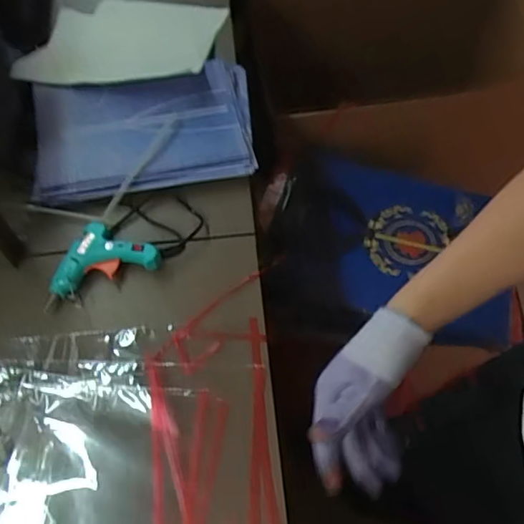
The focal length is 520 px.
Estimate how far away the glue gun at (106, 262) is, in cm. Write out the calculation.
Endpoints: (49, 291), (159, 251)
Real size ≈ 14.3 cm
Size in the image = √((159 - 49)² + (291 - 251)²) = 117 px
Depth = focal length × real size / size in the image = 520 × 14.3 / 117 = 63.6 cm
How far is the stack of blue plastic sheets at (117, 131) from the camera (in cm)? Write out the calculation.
Endpoints: (37, 150), (251, 119)
Real size ≈ 31.5 cm
Size in the image = √((251 - 37)² + (150 - 119)²) = 216 px
Depth = focal length × real size / size in the image = 520 × 31.5 / 216 = 75.8 cm
